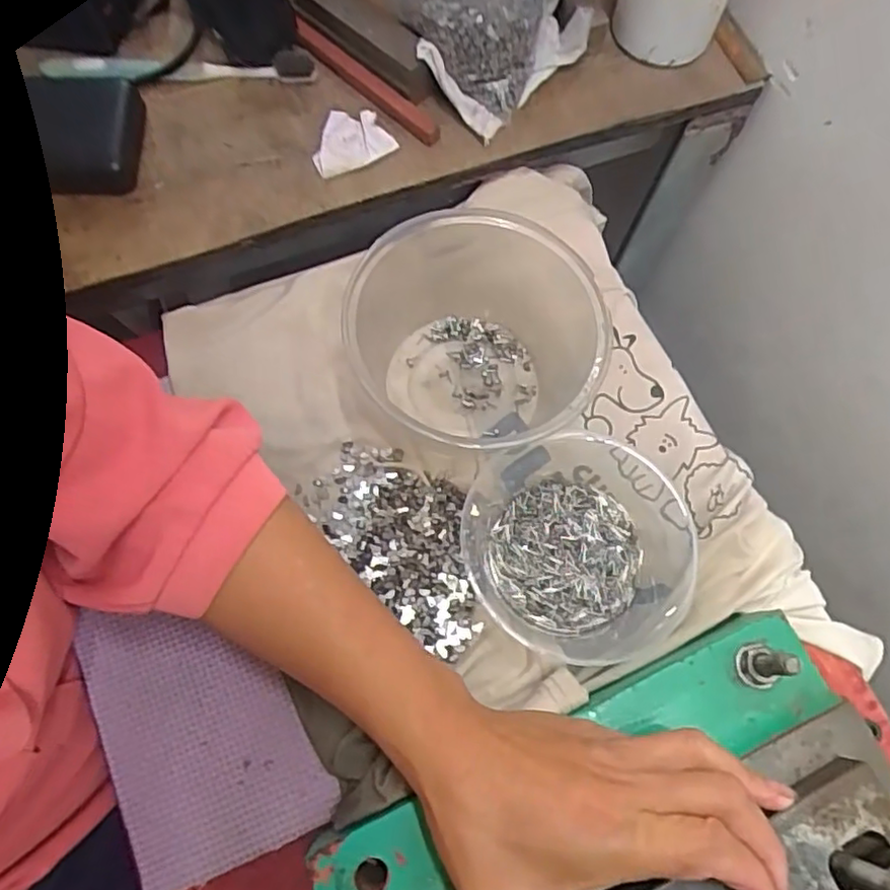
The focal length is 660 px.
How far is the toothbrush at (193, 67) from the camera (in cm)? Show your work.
Edges: (39, 65), (313, 65)
Real span across the view ≈ 18.5 cm
Span in the image = 313 − 39 = 274 px
Depth = focal length × real span / span in the image = 660 × 18.5 / 274 = 44.6 cm
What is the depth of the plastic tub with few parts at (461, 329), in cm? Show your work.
Edges: (342, 329), (610, 329)
Real span across the view ≈ 16.2 cm
Span in the image = 610 − 342 = 268 px
Depth = focal length × real span / span in the image = 660 × 16.2 / 268 = 39.9 cm
